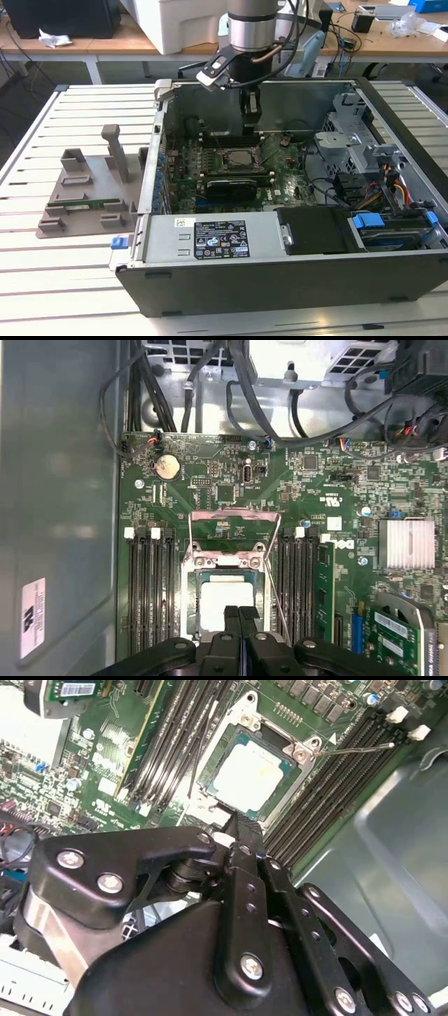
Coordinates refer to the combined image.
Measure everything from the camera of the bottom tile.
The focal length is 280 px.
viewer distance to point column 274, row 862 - 13.6 centimetres.
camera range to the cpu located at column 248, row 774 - 21.1 centimetres.
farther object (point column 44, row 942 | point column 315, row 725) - Point column 315, row 725.
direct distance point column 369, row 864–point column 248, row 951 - 15.4 centimetres.
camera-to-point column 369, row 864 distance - 18.9 centimetres.
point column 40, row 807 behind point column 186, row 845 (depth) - 14.1 centimetres.
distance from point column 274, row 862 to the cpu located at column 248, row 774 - 9.8 centimetres.
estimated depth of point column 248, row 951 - 6.8 centimetres.
